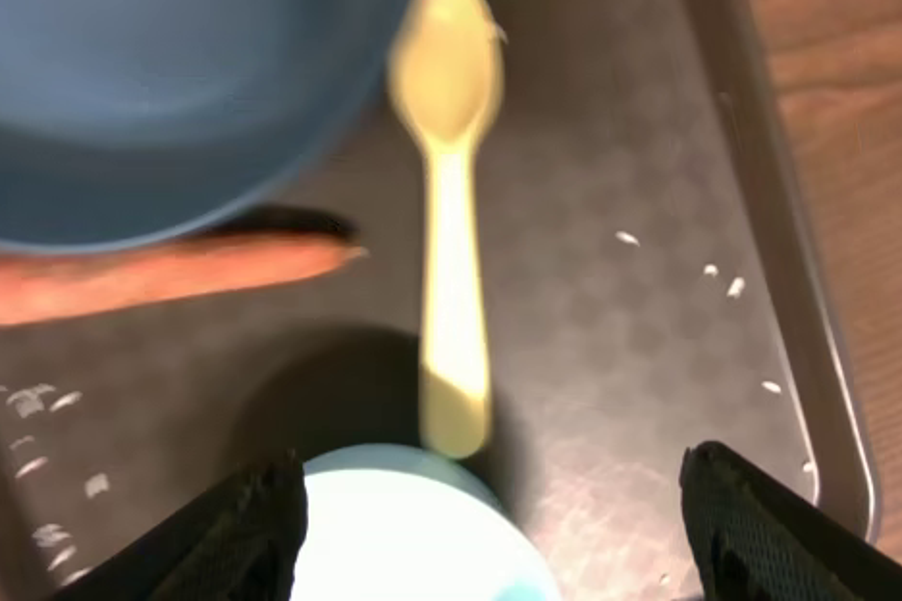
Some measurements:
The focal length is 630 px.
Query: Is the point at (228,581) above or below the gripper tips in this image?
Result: In the image, the point at (228,581) is below the gripper tips.
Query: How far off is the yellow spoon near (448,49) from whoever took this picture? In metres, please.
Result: About 0.198 meters.
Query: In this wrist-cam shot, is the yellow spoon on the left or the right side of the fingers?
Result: From what I can see, left.
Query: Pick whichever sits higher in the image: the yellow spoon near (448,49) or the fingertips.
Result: The yellow spoon near (448,49) is higher in the image.
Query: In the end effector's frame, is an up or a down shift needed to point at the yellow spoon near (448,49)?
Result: It's up in the gripper's frame.
